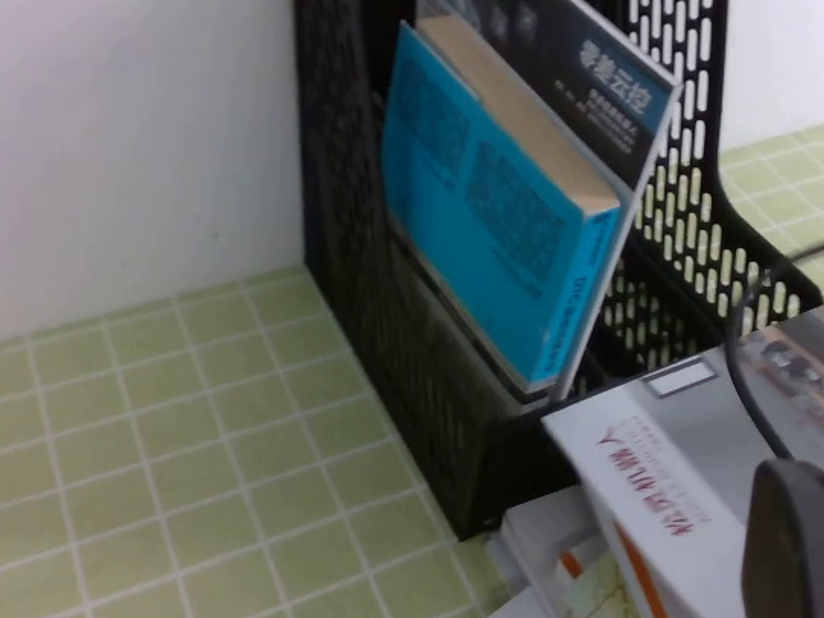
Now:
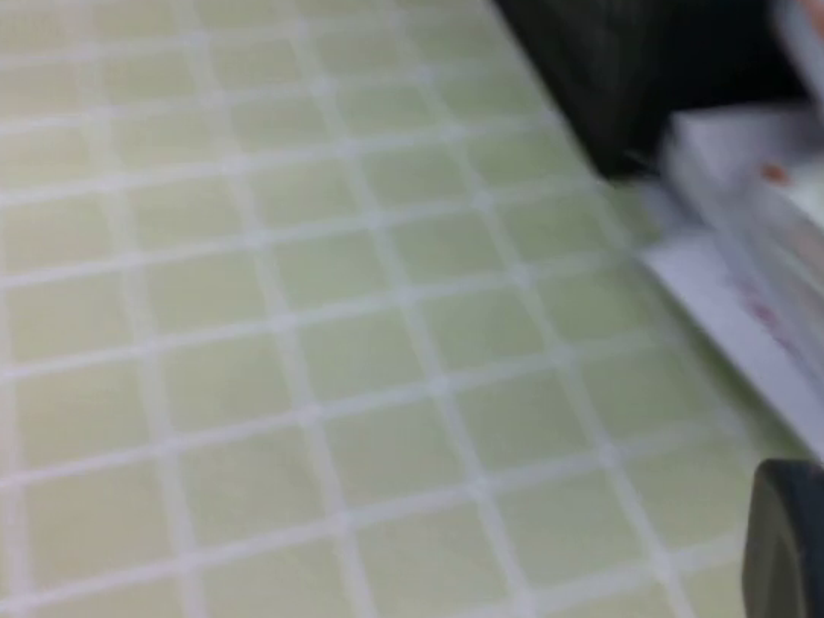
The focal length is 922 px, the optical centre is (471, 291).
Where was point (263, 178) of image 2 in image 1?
[204, 582]
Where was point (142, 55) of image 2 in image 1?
[104, 482]
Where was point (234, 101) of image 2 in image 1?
[178, 513]
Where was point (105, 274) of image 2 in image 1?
out of view
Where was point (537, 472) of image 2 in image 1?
out of view
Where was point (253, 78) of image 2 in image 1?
[191, 489]
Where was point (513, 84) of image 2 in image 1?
[390, 461]
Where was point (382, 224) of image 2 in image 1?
[296, 609]
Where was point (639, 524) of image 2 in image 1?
out of view
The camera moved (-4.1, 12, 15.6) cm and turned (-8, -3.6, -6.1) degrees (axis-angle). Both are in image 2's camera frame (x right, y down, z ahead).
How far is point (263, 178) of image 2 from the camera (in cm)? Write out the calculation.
In image 1: (204, 582)
Lens distortion: small
Corrected for the turn = (204, 582) rotated by (8, 3.6, 6.1) degrees = (252, 417)
Parallax in y = 417 - 178 = 239 px
Pixels from centre = 417 - 291 = 126 px
Depth = (focal length * move down - pixels from centre * move ahead) / parallax = (922 * 12 - 126 * 15.6) / 239 = (11064 - 1965.6) / 239 = 9098.4 / 239 = 38.1 cm
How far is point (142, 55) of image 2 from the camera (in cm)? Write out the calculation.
In image 1: (104, 482)
Lens distortion: small
Corrected for the turn = (104, 482) rotated by (8, 3.6, 6.1) degrees = (164, 313)
Parallax in y = 313 - 55 = 258 px
Pixels from centre = 313 - 291 = 22 px
Depth = (focal length * move down - pixels from centre * move ahead) / parallax = (922 * 12 - 22 * 15.6) / 258 = (11064 - 343.2) / 258 = 10720.8 / 258 = 41.6 cm
